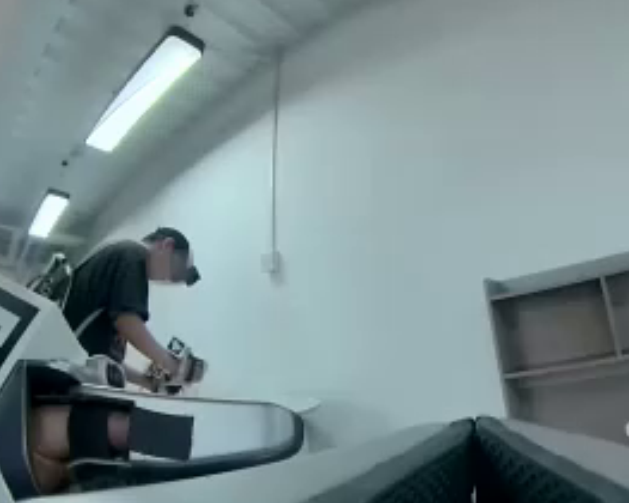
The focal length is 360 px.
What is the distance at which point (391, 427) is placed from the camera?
3.895ft

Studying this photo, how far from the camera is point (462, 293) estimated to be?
41.85 inches

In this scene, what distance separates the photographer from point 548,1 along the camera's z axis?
3.229ft

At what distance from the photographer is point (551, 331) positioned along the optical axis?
0.847m

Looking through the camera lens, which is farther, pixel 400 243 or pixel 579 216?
pixel 400 243

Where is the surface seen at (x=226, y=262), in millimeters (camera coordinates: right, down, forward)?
(-468, 56, 2057)

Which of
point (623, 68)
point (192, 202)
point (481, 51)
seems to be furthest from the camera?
point (192, 202)

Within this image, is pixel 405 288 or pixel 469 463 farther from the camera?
pixel 405 288

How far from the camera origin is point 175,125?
2.913 meters

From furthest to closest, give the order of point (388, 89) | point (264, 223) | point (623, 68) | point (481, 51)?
point (264, 223) → point (388, 89) → point (481, 51) → point (623, 68)

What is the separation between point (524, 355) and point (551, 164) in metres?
0.600

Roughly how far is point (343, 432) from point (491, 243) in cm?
90.1

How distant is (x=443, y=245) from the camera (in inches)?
44.87

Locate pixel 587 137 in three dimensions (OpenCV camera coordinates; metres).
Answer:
(0.777, -0.358, 0.832)

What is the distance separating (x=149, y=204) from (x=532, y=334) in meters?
2.969

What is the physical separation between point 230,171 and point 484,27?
155.4cm

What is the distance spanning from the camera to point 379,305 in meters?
1.294

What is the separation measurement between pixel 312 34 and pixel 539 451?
2271 millimetres

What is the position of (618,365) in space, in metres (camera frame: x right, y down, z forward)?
(0.761, 0.321, 0.691)

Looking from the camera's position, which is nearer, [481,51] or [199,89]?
[481,51]

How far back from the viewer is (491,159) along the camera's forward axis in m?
1.058

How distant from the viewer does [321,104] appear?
5.706ft

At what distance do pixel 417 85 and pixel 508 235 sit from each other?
0.748m
